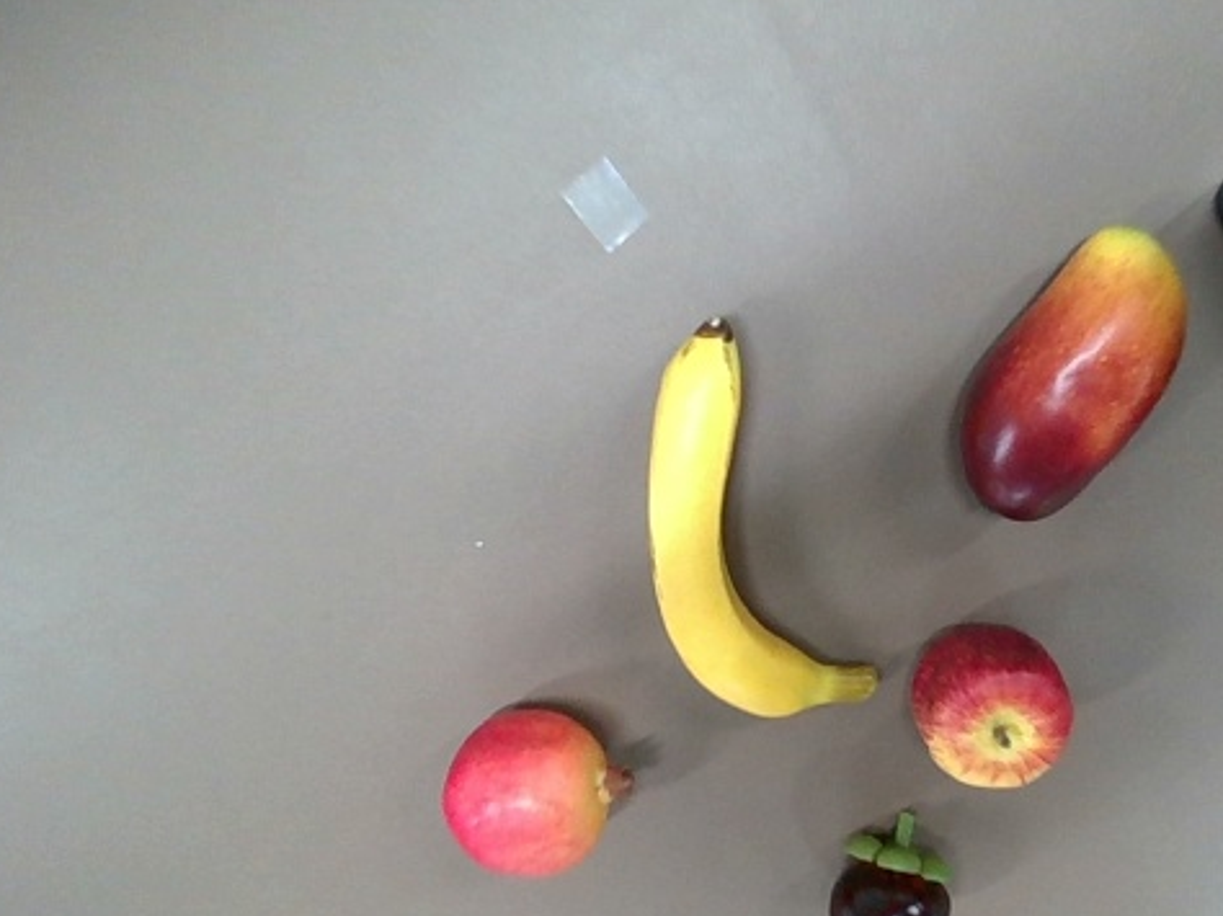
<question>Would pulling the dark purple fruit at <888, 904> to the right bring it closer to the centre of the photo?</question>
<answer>No.</answer>
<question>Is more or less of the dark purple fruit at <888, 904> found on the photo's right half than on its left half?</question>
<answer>More.</answer>
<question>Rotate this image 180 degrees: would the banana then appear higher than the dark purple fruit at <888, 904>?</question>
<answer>No.</answer>
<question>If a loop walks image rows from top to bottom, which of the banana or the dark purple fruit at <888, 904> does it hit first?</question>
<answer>The banana.</answer>
